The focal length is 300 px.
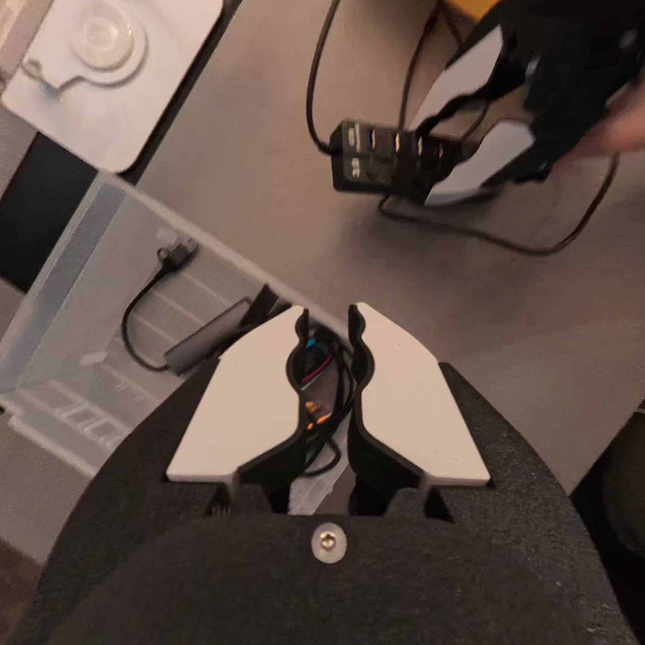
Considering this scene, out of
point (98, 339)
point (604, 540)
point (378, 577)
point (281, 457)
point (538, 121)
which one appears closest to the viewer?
point (378, 577)

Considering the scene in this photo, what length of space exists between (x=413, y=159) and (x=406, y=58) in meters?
0.149

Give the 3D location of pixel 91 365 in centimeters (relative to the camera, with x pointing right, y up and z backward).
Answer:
(-24.7, -4.7, -33.7)

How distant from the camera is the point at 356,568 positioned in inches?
1.79

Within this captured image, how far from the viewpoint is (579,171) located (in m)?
0.304

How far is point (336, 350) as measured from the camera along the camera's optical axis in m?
0.317

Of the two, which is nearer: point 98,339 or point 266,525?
point 266,525

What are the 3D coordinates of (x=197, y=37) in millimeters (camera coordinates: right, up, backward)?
(-125, 289, -322)

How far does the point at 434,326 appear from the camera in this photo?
0.322 metres

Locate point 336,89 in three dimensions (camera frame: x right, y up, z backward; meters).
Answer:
(0.016, 0.238, -0.318)

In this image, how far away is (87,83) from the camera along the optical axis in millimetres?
332

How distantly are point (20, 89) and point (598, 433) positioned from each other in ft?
2.332

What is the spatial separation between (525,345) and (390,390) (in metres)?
0.306

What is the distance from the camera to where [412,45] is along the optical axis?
0.311 m

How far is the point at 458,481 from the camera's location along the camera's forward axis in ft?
0.200

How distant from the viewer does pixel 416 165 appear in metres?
0.251

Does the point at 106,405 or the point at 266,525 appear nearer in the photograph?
the point at 266,525

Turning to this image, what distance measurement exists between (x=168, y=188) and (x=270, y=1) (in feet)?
0.704

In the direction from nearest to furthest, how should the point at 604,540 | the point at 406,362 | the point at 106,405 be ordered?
the point at 406,362 < the point at 106,405 < the point at 604,540

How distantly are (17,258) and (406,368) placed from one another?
45.2 centimetres

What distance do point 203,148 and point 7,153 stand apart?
0.213 metres

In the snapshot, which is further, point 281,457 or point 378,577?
point 281,457

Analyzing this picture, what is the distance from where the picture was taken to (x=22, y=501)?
1.201 ft
